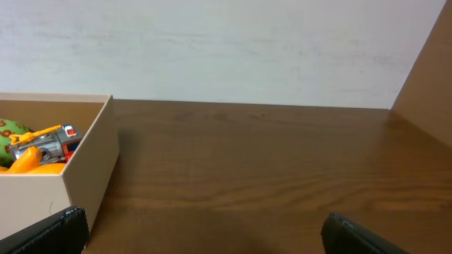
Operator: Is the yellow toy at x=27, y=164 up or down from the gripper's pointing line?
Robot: Down
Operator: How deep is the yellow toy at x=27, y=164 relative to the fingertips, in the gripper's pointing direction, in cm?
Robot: 16.8 cm
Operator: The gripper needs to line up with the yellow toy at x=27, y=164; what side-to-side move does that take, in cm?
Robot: Left 19.7 cm
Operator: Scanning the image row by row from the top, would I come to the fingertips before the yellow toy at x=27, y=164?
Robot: No
